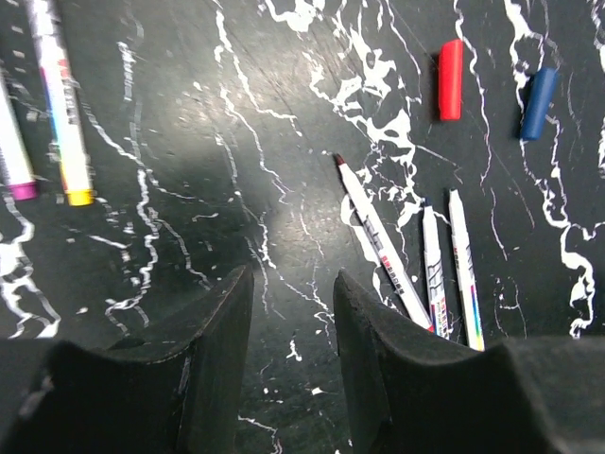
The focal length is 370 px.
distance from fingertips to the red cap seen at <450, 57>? 15 centimetres.
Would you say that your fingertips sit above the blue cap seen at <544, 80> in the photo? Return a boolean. False.
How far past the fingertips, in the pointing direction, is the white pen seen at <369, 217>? 7 centimetres.
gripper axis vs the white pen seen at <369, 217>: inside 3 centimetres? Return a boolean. False
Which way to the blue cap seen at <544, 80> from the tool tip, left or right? Right.
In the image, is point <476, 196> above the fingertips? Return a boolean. True.
